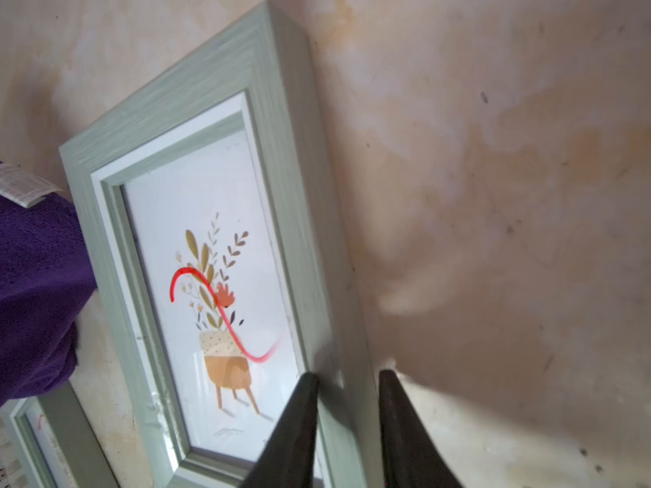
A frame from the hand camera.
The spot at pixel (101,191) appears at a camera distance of 14.1 cm.
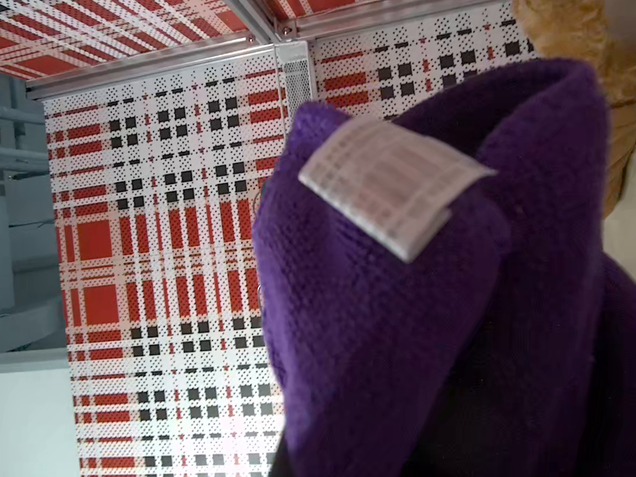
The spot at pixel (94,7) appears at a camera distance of 51.4 cm.
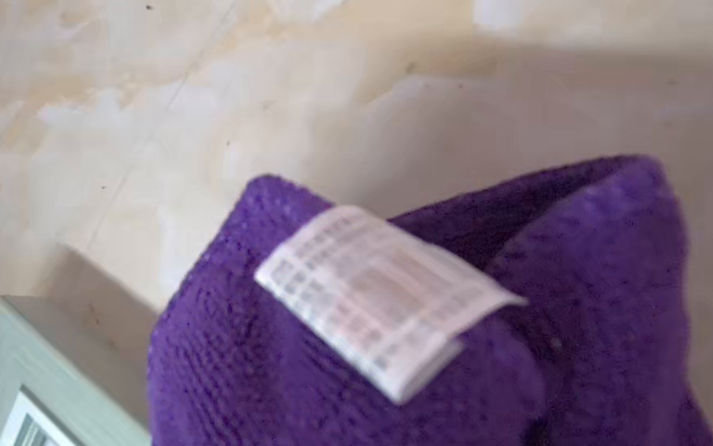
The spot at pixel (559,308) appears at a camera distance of 7.1 cm.
